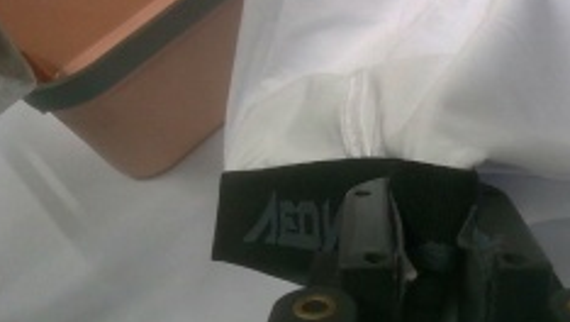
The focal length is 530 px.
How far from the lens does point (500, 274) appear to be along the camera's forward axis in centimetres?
7.0

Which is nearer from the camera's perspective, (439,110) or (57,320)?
(439,110)

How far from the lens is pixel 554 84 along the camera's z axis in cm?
12.5

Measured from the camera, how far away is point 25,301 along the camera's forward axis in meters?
0.325

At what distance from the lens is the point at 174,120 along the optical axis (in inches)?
12.86

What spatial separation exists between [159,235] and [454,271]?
0.252 m

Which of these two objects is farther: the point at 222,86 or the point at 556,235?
the point at 222,86

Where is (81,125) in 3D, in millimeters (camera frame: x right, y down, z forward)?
(-107, -18, 305)

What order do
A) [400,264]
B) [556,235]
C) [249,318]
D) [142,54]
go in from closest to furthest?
[400,264]
[556,235]
[249,318]
[142,54]

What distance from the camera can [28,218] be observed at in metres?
0.370

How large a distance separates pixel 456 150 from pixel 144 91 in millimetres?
223

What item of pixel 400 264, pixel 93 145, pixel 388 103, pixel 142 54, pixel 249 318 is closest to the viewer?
pixel 400 264

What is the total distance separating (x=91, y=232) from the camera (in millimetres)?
341

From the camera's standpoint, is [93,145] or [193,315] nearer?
[193,315]

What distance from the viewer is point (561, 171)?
118 millimetres

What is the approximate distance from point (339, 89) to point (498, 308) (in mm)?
109

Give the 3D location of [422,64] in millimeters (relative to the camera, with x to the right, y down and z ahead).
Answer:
(39, -27, 147)

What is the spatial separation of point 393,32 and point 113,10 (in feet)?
1.150

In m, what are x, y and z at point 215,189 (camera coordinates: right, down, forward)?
(-0.040, 0.017, 0.326)

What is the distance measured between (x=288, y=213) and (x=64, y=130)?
0.323m

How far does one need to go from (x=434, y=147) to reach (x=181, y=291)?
0.207 m

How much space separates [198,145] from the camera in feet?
1.144

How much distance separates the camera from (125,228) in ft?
1.093
